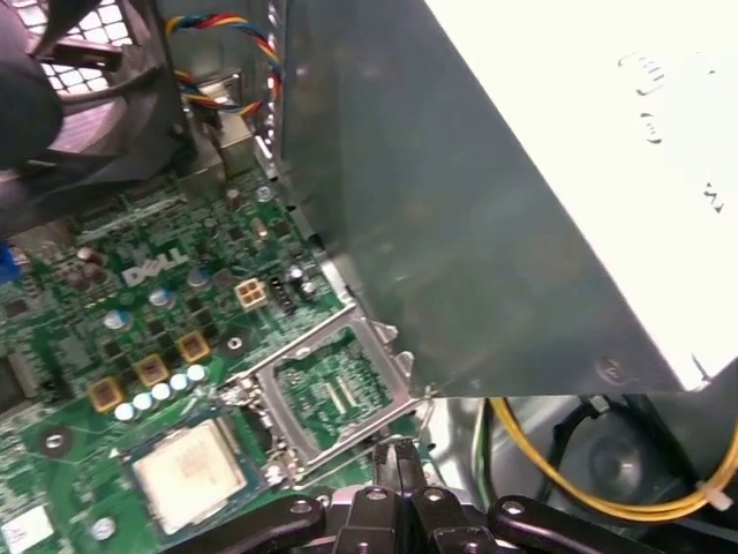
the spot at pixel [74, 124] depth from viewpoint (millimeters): 142
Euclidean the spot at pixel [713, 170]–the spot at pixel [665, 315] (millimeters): 33
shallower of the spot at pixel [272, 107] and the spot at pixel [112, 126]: spot at pixel [112, 126]
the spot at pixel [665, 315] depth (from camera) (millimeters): 76
